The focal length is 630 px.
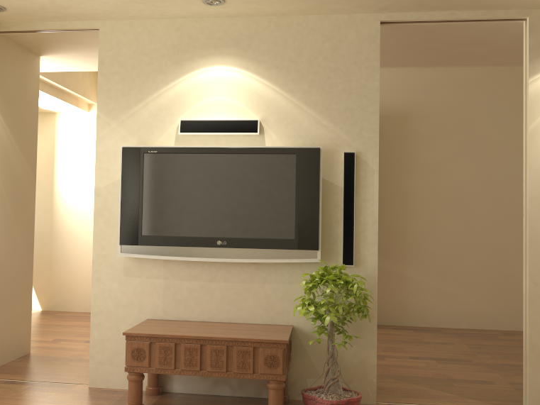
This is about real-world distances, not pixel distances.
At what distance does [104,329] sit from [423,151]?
4472 mm

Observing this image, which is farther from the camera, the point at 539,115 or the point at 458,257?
the point at 458,257

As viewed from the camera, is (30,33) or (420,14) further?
(30,33)

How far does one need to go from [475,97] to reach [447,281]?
2.14 meters

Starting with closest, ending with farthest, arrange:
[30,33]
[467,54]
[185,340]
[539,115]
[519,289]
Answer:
[185,340], [539,115], [30,33], [467,54], [519,289]

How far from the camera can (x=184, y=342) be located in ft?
12.4

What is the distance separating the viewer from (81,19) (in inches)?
174

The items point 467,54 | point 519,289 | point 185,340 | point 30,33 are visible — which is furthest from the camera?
point 519,289

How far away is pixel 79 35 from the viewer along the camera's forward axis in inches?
189

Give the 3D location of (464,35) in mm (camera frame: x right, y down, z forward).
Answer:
(1445, -1248, 4747)

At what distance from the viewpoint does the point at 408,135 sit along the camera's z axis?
7.42m

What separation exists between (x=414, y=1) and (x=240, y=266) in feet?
6.77

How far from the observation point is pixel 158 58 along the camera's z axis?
4.39 metres

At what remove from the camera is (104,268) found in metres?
4.38

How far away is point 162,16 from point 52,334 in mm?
3540

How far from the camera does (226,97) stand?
434cm

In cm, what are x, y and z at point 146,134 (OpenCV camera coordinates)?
(-87, -48, 438)

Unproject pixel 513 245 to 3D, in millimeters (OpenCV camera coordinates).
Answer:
(2748, 480, 7285)

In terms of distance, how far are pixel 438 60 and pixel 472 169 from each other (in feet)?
7.22

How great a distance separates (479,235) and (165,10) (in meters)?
4.69

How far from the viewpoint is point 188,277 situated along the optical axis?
4.32 meters

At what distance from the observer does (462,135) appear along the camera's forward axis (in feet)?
24.2

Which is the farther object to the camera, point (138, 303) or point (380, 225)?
point (380, 225)
